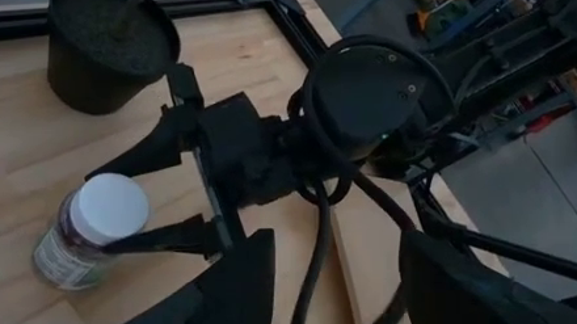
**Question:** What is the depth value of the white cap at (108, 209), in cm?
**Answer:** Approx. 29 centimeters

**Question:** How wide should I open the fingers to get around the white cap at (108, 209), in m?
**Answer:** Approx. 0.05 meters

